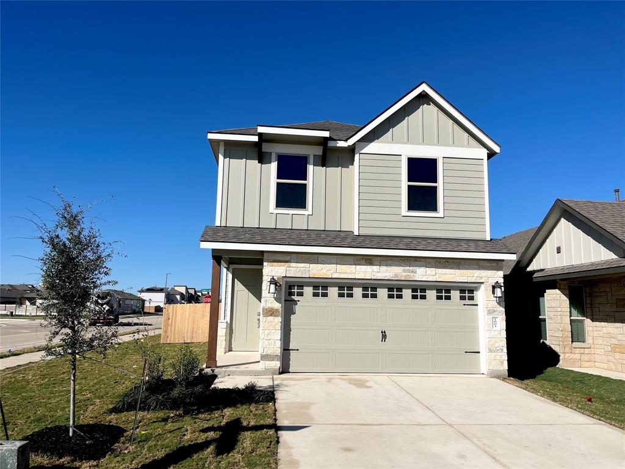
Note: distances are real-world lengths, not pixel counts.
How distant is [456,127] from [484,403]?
7.09 meters

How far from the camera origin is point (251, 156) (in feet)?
36.5

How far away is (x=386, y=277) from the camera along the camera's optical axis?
34.4 ft

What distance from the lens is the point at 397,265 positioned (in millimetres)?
10578

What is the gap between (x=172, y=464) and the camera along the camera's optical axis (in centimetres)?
486

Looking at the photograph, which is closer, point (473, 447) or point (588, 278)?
point (473, 447)

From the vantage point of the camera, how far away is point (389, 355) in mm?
10414

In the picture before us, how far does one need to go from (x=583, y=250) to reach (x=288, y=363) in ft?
28.1

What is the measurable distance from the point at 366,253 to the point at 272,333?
2943 millimetres

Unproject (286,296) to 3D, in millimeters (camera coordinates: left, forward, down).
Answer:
(635, 10359, 1516)

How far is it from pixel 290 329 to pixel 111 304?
14.4ft

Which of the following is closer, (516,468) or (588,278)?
(516,468)

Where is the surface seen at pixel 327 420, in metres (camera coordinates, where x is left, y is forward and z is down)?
(-0.23, 6.57, 2.89)

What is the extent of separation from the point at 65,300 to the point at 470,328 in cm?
900

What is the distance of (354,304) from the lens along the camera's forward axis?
34.5 feet

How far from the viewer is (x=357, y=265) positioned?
34.3 feet

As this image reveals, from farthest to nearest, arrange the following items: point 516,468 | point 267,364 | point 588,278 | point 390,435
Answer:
point 588,278 > point 267,364 > point 390,435 > point 516,468

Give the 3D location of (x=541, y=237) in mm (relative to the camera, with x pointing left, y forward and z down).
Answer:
(-7092, 13133, 104)

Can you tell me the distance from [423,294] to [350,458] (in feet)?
20.4

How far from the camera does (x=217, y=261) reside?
33.9ft

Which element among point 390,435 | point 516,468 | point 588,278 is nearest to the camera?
point 516,468

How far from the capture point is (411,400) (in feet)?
25.8
